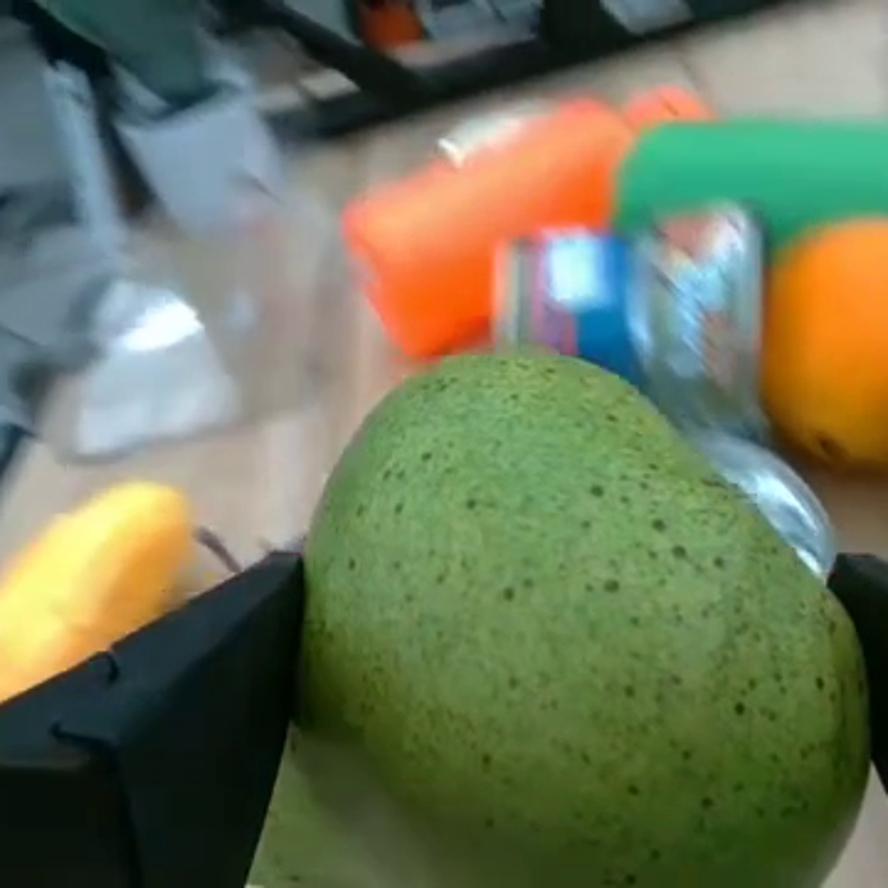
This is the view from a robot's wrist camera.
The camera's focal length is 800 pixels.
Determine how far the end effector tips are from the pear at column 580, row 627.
Around 0.031 meters.

